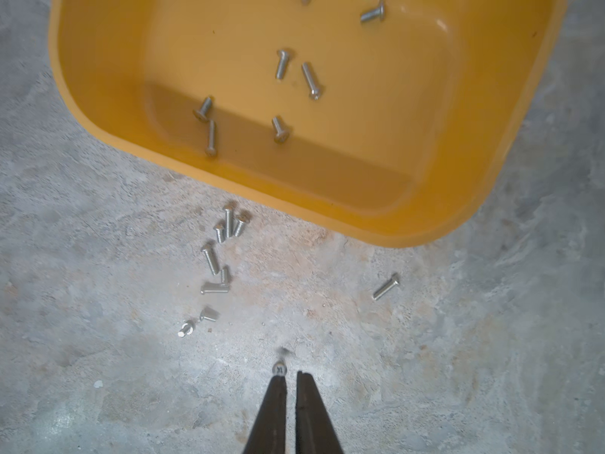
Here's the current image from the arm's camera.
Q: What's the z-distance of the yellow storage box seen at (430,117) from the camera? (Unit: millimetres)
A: Roughly 195 mm.
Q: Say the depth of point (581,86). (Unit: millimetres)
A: 193 mm, roughly.
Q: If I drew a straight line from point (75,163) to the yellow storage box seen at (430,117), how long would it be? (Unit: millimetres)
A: Roughly 288 mm.
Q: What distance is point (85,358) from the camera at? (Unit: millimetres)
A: It's roughly 218 mm from the lens.
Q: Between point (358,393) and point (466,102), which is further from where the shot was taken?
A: Point (358,393), by depth.
